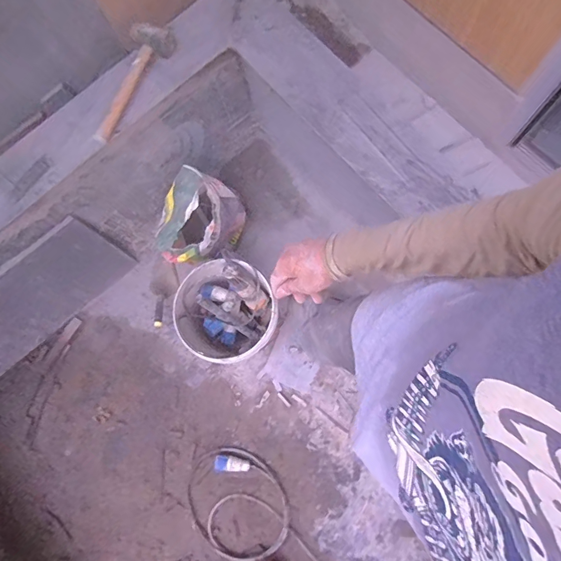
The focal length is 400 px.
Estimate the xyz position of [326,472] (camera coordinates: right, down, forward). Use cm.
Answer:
(16.2, 67.2, 139.6)

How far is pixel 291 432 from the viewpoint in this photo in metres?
1.450

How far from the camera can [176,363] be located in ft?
5.120

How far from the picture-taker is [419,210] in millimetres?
937

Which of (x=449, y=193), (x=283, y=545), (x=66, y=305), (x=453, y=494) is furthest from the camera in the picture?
(x=66, y=305)

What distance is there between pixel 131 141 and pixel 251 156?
51.7 centimetres

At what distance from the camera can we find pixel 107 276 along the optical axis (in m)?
1.545

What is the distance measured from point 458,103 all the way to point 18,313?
175.7 cm

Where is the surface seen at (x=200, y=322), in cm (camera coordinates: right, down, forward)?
(-27.1, 14.1, 134.6)

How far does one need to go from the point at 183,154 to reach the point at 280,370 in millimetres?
844

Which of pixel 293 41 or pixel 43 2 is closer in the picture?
pixel 293 41

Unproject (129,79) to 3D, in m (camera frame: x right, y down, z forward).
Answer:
(-0.413, -0.548, 1.088)

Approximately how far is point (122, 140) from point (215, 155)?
1.328 ft

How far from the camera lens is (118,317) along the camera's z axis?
5.280 feet

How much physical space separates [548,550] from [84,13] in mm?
1809

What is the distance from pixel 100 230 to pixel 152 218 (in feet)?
0.695

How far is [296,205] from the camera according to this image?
162.3 centimetres

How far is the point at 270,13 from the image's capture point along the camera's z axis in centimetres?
108.3

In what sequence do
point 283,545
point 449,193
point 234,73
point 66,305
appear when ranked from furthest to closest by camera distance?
point 66,305 → point 283,545 → point 234,73 → point 449,193

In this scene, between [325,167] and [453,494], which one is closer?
[453,494]

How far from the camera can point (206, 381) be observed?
1527 millimetres

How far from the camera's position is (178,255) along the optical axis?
1271 millimetres

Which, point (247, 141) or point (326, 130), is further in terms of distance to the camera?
point (247, 141)
